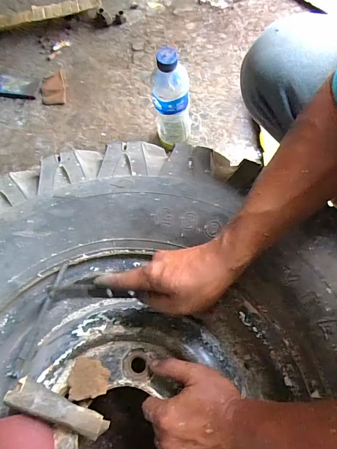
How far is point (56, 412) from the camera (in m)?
0.403
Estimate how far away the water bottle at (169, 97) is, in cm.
62.5
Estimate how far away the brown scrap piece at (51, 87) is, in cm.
79.6
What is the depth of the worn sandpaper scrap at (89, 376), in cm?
43.2
